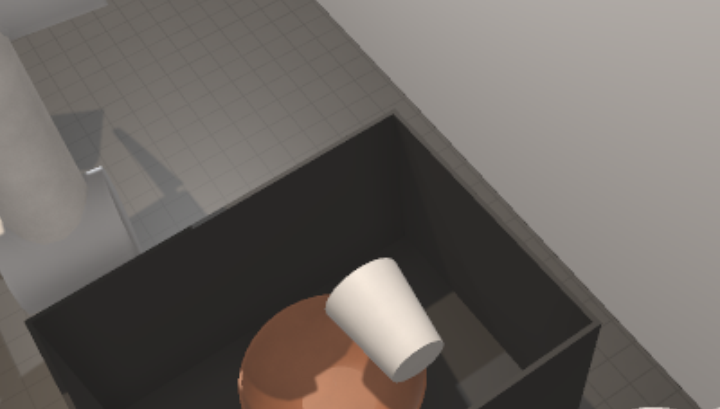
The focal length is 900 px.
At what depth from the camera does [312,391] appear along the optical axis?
37.69 inches

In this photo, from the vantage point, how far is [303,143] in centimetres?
117.1

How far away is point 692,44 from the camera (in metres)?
0.942

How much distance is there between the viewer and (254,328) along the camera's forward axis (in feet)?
3.326

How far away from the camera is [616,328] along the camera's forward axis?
0.974 m

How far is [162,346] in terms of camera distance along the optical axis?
933mm

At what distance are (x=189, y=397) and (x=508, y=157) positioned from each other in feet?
2.339

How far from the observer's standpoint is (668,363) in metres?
1.331

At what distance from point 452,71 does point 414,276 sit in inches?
21.81

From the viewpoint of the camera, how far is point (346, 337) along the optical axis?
97.5 centimetres

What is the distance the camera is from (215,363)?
3.259ft

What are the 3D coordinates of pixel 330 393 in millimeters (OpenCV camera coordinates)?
(-32, 202, 954)

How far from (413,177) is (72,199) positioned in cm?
33.9

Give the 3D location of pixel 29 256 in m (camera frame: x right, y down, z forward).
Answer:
(-0.297, 0.047, 0.810)

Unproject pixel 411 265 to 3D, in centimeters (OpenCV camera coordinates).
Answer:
(5.9, 7.2, 104.3)
